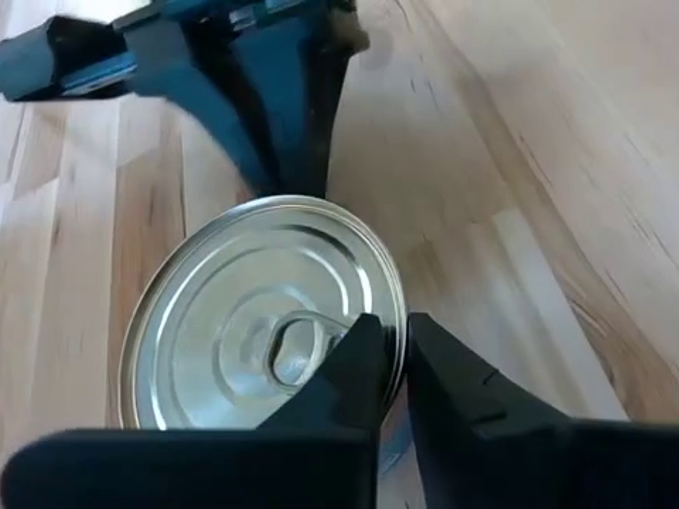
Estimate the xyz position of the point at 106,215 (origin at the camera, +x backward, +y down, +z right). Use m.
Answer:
(-0.225, -0.019, -0.113)

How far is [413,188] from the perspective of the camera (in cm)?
16.5

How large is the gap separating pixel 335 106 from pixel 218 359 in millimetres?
97

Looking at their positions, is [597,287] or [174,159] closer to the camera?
[597,287]

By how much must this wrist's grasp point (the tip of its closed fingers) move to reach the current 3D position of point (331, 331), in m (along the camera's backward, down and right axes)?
(-0.014, 0.001, -0.015)

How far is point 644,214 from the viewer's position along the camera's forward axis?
0.132m

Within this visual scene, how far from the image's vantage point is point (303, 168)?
15.8 centimetres

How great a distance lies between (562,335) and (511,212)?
0.042 metres

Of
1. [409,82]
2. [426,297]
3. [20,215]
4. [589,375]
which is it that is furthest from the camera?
[20,215]

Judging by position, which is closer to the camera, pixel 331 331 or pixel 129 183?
pixel 331 331

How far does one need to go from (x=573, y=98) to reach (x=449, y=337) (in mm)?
112

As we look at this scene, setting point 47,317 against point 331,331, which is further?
point 47,317

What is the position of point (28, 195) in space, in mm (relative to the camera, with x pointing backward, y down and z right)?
(-258, -33, -173)

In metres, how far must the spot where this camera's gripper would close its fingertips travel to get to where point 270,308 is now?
0.040

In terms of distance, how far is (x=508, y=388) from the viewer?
0.068 meters

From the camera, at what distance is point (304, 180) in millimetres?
160

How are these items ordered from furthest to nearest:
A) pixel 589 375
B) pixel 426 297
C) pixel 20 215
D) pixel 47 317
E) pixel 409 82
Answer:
1. pixel 20 215
2. pixel 47 317
3. pixel 409 82
4. pixel 426 297
5. pixel 589 375

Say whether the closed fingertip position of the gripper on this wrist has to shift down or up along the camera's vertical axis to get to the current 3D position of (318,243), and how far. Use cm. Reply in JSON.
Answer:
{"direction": "up", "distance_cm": 2.3}

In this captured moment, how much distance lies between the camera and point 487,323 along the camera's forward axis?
13.6 cm

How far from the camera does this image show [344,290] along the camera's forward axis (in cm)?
12.6

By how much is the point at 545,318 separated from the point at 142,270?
0.530 feet

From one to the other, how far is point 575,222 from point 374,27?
13.0 centimetres

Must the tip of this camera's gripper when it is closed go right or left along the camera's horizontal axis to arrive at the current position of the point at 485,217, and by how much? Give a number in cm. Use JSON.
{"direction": "right", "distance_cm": 3.6}

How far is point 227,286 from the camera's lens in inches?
5.41

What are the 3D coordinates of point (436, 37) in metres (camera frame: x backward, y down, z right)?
(-0.191, -0.091, 0.041)

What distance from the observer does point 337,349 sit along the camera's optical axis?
0.277 feet

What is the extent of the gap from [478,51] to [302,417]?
168mm
